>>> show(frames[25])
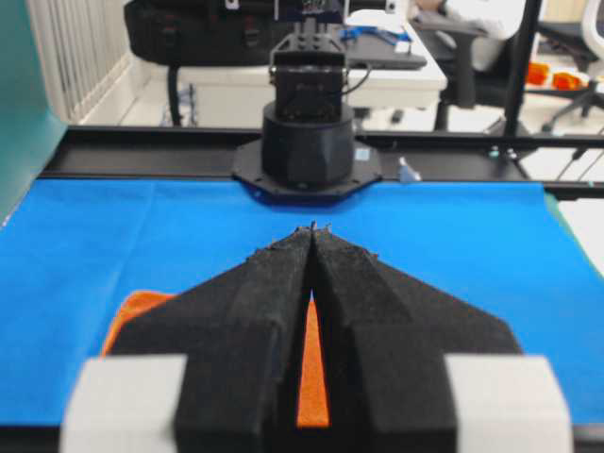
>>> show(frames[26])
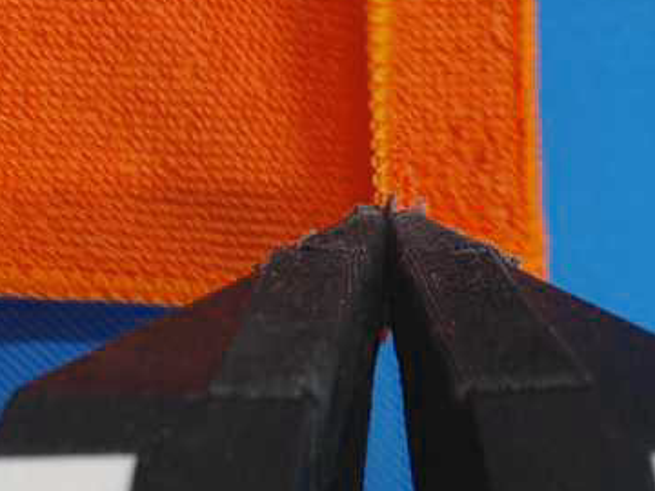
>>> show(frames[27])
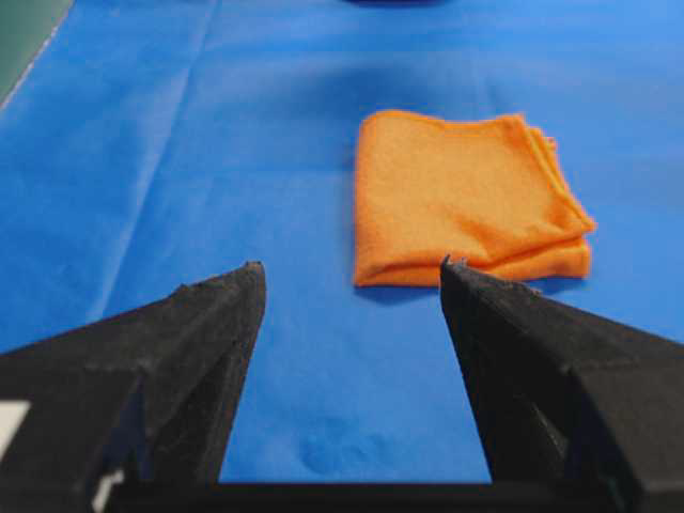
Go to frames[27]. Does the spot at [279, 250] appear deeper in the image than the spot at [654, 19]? no
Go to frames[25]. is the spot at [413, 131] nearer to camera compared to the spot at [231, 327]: no
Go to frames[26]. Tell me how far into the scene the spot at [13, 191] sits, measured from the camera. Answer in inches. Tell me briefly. 7.1 inches, roughly.
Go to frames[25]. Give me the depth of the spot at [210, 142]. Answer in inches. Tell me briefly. 37.6 inches from the camera.
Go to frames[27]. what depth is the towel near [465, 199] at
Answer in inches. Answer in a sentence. Its depth is about 18.0 inches.
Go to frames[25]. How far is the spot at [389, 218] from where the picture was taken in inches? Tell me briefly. Roughly 29.8 inches from the viewpoint.
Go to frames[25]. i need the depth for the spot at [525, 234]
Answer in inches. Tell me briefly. Roughly 28.6 inches.
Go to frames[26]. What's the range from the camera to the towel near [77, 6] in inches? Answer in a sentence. I'd estimate 7.2 inches.
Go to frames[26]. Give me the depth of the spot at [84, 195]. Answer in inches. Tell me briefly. About 7.1 inches.
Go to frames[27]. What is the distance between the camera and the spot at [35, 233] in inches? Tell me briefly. Roughly 19.4 inches.
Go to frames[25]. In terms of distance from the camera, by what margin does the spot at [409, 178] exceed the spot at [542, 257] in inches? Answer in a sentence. My estimate is 6.3 inches.
